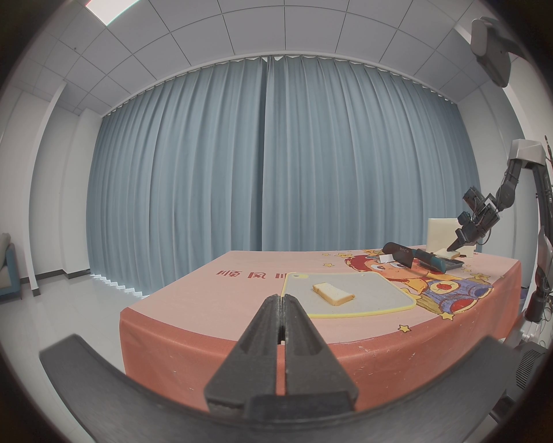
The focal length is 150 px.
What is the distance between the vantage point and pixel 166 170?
127.2 cm

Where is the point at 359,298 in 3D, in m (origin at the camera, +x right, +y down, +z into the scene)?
(0.155, 0.146, 0.243)

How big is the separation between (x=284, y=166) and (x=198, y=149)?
0.846 meters

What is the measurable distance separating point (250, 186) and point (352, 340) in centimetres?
117.6

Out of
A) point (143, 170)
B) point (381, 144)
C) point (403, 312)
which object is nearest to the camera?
point (403, 312)

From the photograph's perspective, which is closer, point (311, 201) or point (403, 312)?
point (403, 312)

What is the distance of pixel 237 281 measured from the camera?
354mm

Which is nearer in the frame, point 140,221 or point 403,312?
point 403,312

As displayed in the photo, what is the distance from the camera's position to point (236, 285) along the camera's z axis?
12.91 inches

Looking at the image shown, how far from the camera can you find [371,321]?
0.574ft

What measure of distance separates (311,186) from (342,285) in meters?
1.002

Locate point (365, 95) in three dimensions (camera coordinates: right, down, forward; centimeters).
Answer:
(95.7, -136.8, 117.2)

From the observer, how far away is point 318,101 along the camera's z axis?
3.973 feet

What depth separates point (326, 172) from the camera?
1203 millimetres

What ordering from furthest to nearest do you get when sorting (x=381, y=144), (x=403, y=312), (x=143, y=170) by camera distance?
(x=143, y=170)
(x=381, y=144)
(x=403, y=312)

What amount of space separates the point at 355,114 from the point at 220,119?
1334 mm

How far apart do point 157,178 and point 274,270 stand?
161.3cm

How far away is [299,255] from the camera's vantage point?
2.061 feet

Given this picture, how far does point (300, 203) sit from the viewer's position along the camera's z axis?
49.05 inches

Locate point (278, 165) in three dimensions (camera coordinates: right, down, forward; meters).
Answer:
(0.014, -0.481, 1.239)

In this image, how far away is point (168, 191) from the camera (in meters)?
1.276

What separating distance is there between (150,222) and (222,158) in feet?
3.373

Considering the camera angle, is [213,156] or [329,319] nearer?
[329,319]
